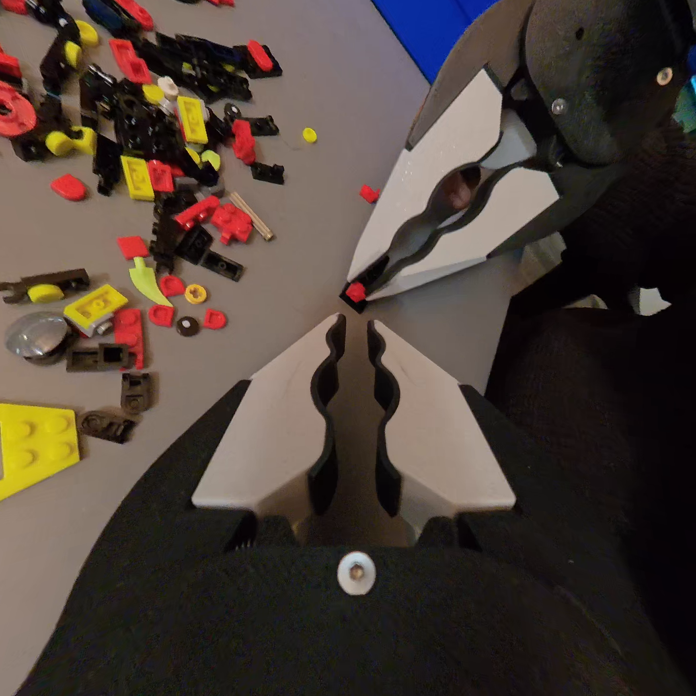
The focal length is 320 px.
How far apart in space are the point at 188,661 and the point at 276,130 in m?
0.21

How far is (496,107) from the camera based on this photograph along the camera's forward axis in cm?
13.3

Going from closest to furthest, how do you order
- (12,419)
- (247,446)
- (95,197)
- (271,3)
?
(247,446)
(12,419)
(95,197)
(271,3)

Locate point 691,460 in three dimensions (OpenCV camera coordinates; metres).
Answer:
(0.173, 0.057, 0.154)

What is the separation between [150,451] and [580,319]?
31.4cm

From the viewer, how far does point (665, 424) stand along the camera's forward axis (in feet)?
0.57

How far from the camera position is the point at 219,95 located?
16.6cm

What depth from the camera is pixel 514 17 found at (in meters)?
0.12

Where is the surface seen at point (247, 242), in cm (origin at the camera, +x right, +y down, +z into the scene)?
(-4.8, -5.0, 15.8)

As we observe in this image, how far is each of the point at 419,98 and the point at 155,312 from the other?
0.947ft

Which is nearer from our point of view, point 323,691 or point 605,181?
point 323,691

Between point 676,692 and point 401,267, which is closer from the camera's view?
point 676,692

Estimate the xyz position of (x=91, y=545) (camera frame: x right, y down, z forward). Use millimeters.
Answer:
(-79, 61, 102)

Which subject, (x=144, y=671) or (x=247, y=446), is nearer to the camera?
(x=144, y=671)

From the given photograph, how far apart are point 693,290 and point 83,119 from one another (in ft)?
1.21

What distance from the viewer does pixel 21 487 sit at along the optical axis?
0.10m

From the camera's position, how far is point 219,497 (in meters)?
0.07

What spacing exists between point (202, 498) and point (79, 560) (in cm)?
7.0

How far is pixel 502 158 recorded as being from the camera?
0.16 m

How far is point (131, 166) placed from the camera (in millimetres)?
132

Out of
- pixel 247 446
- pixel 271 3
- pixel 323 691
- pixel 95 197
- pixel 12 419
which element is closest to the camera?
pixel 323 691

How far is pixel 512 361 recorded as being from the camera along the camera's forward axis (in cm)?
24.8

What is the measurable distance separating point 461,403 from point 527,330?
226mm
